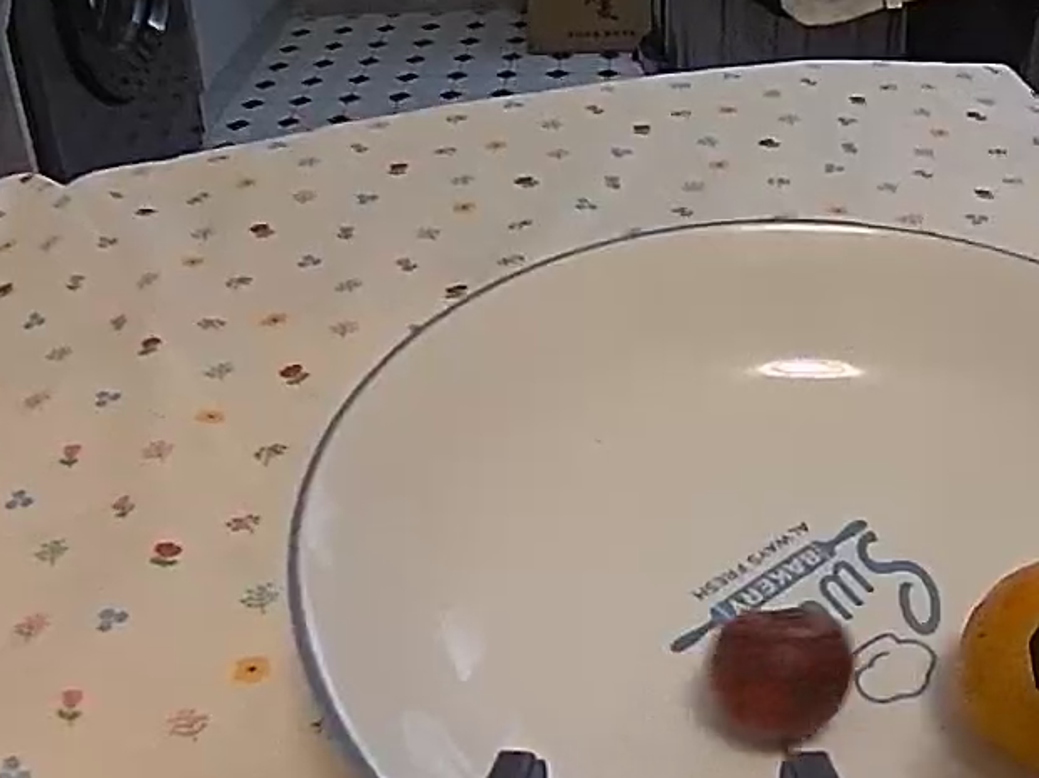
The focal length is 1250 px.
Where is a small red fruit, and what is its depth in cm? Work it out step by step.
Position in the image: (775, 678)
Endpoints: (707, 685), (854, 672)
Size in pixels = sqrt((854 - 707)^2 + (685 - 672)^2) = 148 px
True size: about 2.6 cm
Distance = focal length * true size / size in pixels = 1250 * 2.6 / 148 = 22.0 cm
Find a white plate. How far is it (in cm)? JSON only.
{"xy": [517, 437], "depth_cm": 26.4}
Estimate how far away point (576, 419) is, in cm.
27.3
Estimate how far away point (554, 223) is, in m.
0.377
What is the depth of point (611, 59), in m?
2.333
